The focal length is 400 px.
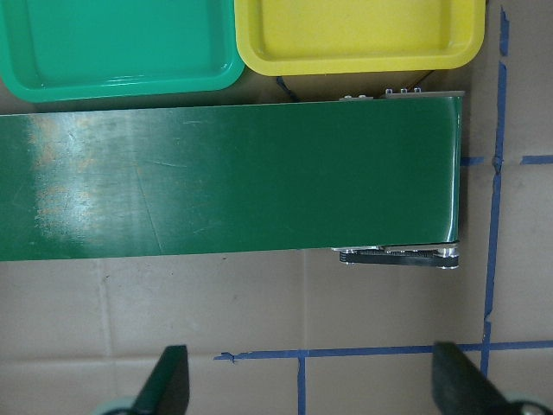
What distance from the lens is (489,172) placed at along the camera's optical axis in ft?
1.555

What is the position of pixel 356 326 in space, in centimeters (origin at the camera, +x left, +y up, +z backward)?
(-9.5, -15.4, -50.6)

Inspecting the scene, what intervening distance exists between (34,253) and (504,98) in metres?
0.542

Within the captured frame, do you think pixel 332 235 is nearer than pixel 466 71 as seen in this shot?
Yes

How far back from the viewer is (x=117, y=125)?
15.37 inches

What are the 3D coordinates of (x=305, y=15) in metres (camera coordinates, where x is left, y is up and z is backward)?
(-0.026, 0.209, -0.440)

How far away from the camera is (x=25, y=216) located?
0.404 metres

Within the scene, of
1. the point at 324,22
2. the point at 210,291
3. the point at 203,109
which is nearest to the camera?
the point at 203,109

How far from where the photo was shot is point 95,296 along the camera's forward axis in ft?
1.626

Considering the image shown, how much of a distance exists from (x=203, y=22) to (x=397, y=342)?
45.0cm

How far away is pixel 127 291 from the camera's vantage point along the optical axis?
0.495m

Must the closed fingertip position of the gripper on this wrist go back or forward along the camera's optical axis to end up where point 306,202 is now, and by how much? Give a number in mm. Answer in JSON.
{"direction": "forward", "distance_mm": 247}

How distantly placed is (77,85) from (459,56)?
0.420 m

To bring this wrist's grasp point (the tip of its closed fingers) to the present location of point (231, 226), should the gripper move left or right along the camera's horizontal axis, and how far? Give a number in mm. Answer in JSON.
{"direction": "left", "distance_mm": 63}

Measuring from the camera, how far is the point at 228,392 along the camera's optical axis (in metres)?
0.521

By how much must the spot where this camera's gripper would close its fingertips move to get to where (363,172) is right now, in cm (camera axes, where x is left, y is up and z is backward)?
(-7.1, 9.3, -24.3)

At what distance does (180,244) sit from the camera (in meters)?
0.412

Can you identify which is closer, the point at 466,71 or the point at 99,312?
the point at 466,71

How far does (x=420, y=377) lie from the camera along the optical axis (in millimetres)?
520

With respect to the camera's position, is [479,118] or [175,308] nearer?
[479,118]

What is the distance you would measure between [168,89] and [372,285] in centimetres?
33.1

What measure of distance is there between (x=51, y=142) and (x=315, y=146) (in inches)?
10.26

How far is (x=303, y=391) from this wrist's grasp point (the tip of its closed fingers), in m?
0.406

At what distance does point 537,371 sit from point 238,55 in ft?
1.791

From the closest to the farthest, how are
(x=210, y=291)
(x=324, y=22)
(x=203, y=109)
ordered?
(x=203, y=109) → (x=324, y=22) → (x=210, y=291)

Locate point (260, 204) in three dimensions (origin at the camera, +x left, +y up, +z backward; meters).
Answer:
(0.022, 0.000, -0.406)

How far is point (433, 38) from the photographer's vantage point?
44.8 centimetres
